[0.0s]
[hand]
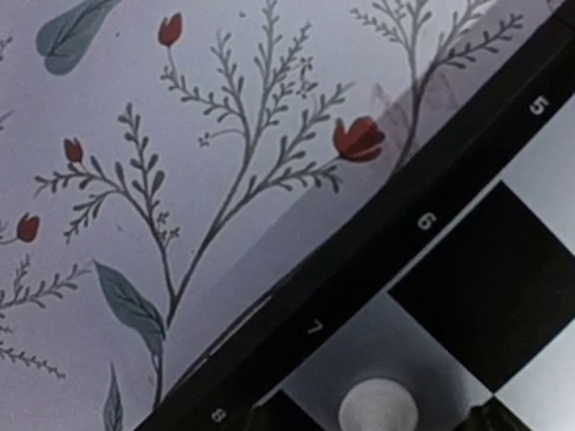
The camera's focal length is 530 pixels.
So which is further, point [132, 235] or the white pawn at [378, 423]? point [132, 235]
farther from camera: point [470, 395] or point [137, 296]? point [137, 296]
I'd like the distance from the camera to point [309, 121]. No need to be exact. 0.12 m
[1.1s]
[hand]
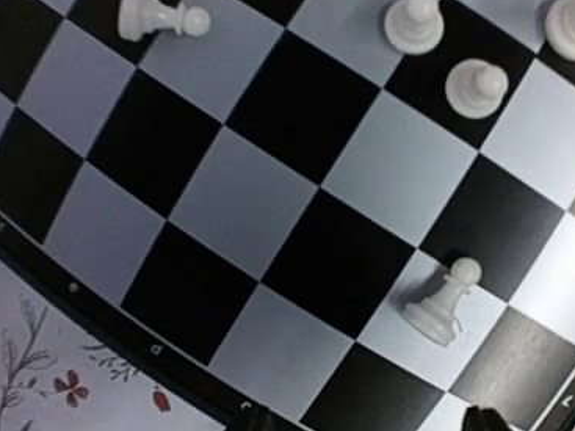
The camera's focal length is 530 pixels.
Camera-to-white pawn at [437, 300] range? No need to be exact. 0.14 m
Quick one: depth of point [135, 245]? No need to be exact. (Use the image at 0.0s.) 0.13 m
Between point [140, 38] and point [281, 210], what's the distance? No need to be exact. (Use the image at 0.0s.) 0.06 m
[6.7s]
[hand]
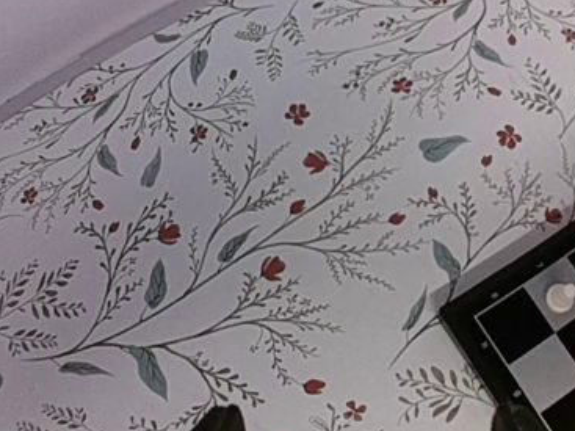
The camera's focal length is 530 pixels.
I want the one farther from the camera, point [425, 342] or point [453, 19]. point [453, 19]
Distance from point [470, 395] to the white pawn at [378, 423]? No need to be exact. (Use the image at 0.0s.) 0.02 m
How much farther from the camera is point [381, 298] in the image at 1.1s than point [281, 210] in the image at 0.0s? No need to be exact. 0.02 m
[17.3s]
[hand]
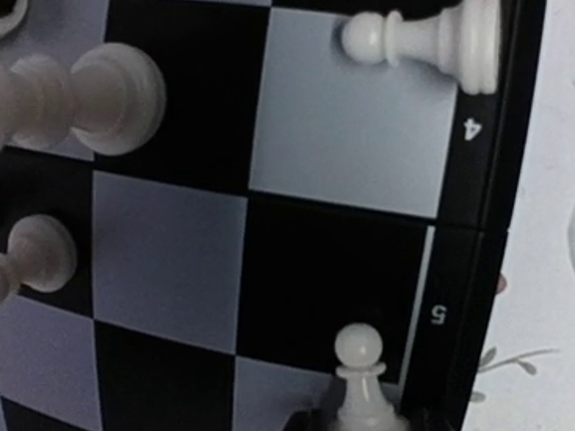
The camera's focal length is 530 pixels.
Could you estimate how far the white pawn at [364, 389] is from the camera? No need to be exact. 0.09 m
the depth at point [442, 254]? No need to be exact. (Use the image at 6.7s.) 0.30 m
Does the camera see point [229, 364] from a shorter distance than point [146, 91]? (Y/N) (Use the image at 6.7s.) Y
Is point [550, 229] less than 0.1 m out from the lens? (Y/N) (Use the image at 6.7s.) N
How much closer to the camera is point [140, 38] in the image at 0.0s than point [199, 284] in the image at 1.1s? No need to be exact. 0.02 m
